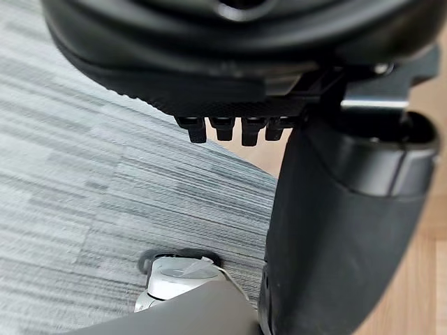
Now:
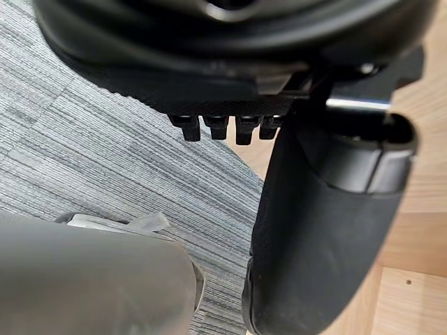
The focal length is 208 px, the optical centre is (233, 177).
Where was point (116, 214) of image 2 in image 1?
[179, 244]
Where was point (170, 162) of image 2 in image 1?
[210, 191]
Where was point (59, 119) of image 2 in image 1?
[123, 181]
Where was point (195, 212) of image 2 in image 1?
[240, 228]
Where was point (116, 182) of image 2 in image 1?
[174, 218]
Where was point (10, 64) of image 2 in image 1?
[79, 149]
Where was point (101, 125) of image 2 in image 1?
[153, 177]
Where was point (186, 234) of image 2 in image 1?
[237, 248]
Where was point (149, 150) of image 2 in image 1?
[192, 186]
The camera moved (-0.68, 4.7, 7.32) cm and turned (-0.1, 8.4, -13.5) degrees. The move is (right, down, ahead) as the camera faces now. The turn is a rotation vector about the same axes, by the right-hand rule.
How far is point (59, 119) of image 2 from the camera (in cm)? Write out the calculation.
In image 1: (123, 181)
Lens distortion: small
Corrected for the turn = (123, 181) rotated by (0.1, -8.4, 13.5) degrees = (83, 149)
Shift in y = 149 − 119 = 30 px
Pixels from centre = 149 − 177 = -28 px
Depth = (focal length × move down − pixels from centre × move ahead) ÷ shift = (208 × 4.7 − (-28) × 7.32) ÷ 30 = (977.6 − (-204.96)) ÷ 30 = 1182.56 ÷ 30 = 39.4 cm
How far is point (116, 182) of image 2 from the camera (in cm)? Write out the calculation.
In image 1: (174, 218)
Lens distortion: small
Corrected for the turn = (174, 218) rotated by (0.1, -8.4, 13.5) degrees = (131, 201)
Shift in y = 201 − 182 = 19 px
Pixels from centre = 201 − 177 = 24 px
Depth = (focal length × move down − pixels from centre × move ahead) ÷ shift = (208 × 4.7 − 24 × 7.32) ÷ 19 = (977.6 − 175.68) ÷ 19 = 801.92 ÷ 19 = 42.2 cm
